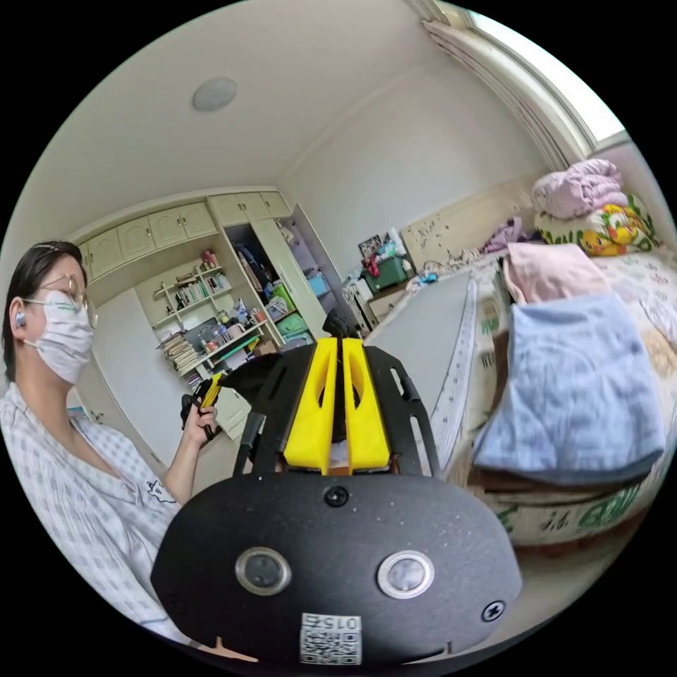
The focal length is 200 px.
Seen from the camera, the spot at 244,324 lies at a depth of 8.5 feet.
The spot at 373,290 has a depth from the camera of 8.7 feet.
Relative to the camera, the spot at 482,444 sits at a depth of 0.8 feet.
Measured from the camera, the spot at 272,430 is 0.2 feet away.
